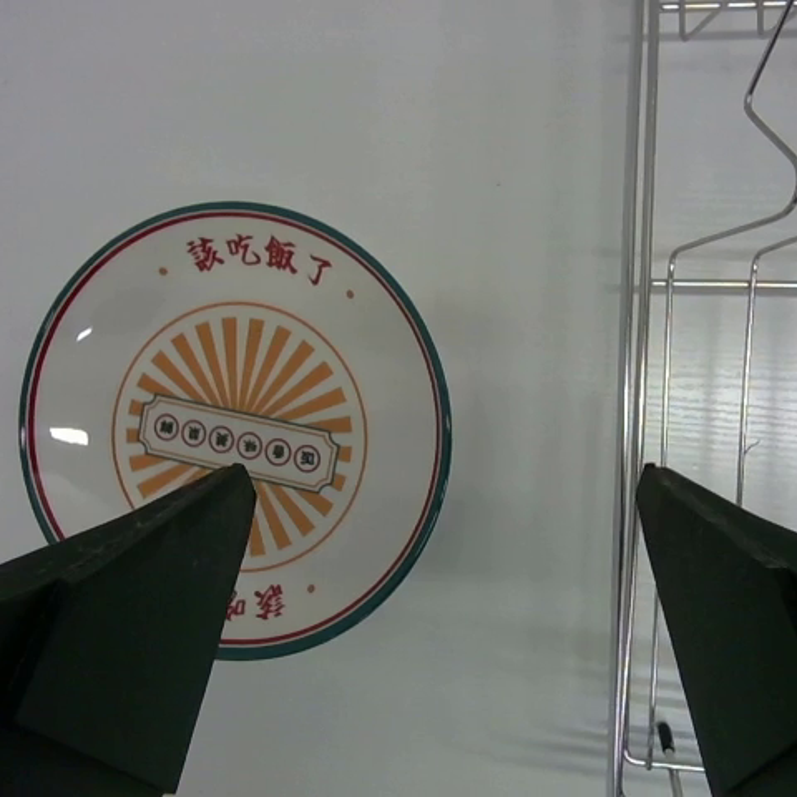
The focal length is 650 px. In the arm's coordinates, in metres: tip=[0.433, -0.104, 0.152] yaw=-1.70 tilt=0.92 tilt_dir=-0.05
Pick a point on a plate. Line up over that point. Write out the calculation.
Plate: pixel (229, 332)
Going straight down, the gripper lands at: (487, 454)
Error right in the image: about -0.117 m
Error up in the image: about 0.055 m
Image right, in the arm's axes = (cos(yaw), sin(yaw)) = (cos(-1.70), sin(-1.70)) = (-0.129, -0.992)
Image up, in the arm's axes = (-sin(yaw), cos(yaw)) = (0.992, -0.129)
Move = error right * image right + error up * image up = -0.117 * (-0.129, -0.992) + 0.055 * (0.992, -0.129) = (0.070, 0.109) m
Target = tip + move = (0.433, -0.104) + (0.070, 0.109) = (0.503, 0.005) m
Length of the move = sqrt(0.070^2 + 0.109^2) = 0.130 m
Lined up before the move (within 0.02 m)? 0.130 >= 0.02, so no
